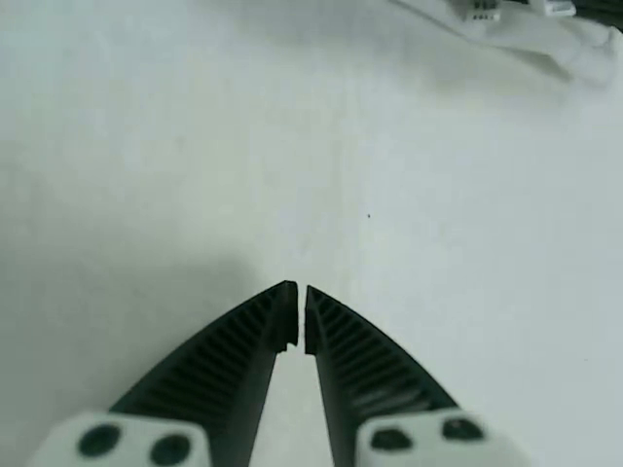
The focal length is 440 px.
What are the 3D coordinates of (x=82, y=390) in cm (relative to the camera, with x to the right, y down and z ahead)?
(-6.7, 4.4, 12.4)

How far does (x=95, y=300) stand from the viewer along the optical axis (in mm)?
127

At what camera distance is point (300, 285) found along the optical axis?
145mm

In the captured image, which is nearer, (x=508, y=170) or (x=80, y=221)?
(x=80, y=221)

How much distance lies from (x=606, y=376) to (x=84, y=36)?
0.225m

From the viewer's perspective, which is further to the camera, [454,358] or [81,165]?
[454,358]

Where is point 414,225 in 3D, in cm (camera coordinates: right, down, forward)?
(3.4, -0.3, 15.9)

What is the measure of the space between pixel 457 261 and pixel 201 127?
0.101m

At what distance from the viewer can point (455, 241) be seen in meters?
0.163

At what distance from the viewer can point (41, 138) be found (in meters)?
0.127

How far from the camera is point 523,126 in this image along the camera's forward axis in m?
0.176

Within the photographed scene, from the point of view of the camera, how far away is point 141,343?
5.12 inches

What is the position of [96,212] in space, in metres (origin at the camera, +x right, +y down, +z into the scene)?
(-0.066, -0.006, 0.130)

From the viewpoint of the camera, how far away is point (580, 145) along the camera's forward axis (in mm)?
184

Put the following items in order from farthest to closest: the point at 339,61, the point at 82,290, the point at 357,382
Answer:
the point at 339,61, the point at 82,290, the point at 357,382

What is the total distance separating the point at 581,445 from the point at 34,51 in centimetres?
23.4

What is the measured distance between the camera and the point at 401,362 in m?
0.096

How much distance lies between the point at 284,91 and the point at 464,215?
80 mm

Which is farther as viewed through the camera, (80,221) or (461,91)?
(461,91)

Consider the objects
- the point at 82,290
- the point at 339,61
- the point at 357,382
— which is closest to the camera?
the point at 357,382

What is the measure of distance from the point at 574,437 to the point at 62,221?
196mm

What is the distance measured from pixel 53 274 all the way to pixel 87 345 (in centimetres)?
2.2

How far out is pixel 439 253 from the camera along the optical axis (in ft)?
0.527
